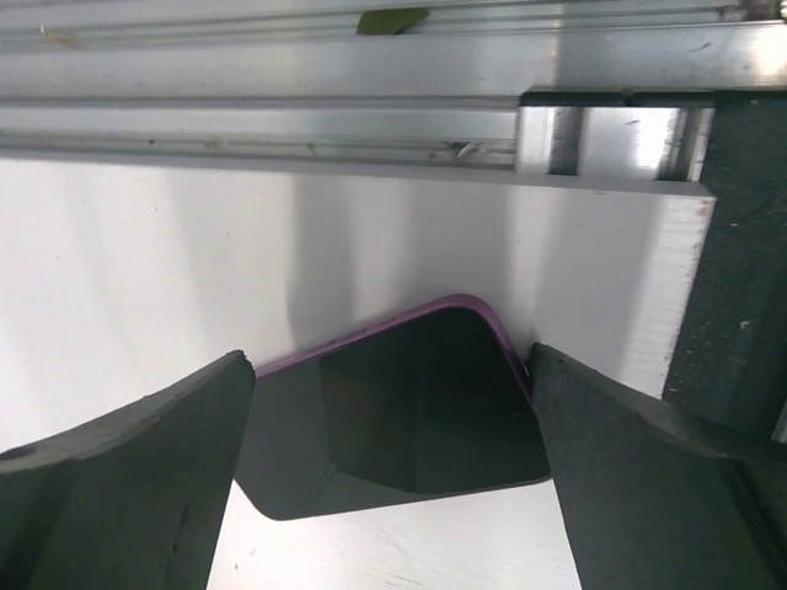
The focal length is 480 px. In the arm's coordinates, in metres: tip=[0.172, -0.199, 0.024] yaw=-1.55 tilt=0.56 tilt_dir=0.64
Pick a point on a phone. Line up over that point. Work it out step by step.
Phone: at (418, 406)
Where the gripper would land: (399, 345)
Offset right in the picture ≈ 0.007 m
Offset up in the picture ≈ -0.023 m
Picture right, in the arm's axes = (cos(yaw), sin(yaw)) = (cos(-1.55), sin(-1.55)) = (0.021, -1.000)
Picture up, in the arm's axes = (-sin(yaw), cos(yaw)) = (1.000, 0.021)
Move = offset right · picture right + offset up · picture up = 0.007 · (0.021, -1.000) + (-0.023) · (1.000, 0.021) = (-0.023, -0.007) m
New position = tip + move = (0.172, -0.199) + (-0.023, -0.007) = (0.149, -0.206) m
Length of the move = √((-0.023)² + (-0.007)²) = 0.024 m
Lined up before the move (within 0.02 m)? 0.024 ≥ 0.02, so no
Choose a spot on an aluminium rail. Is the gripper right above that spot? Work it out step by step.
Aluminium rail: at (369, 135)
Where the gripper would land: (399, 345)
Offset right in the picture ≈ -0.015 m
Offset up in the picture ≈ 0.062 m
Picture right, in the arm's axes = (cos(yaw), sin(yaw)) = (cos(-1.55), sin(-1.55)) = (0.021, -1.000)
Picture up, in the arm's axes = (-sin(yaw), cos(yaw)) = (1.000, 0.021)
Move = offset right · picture right + offset up · picture up = -0.015 · (0.021, -1.000) + 0.062 · (1.000, 0.021) = (0.062, 0.016) m
New position = tip + move = (0.172, -0.199) + (0.062, 0.016) = (0.234, -0.183) m
Length of the move = √(0.062² + 0.016²) = 0.064 m
Lined up (within 0.02 m)? 0.064 ≥ 0.02, so no
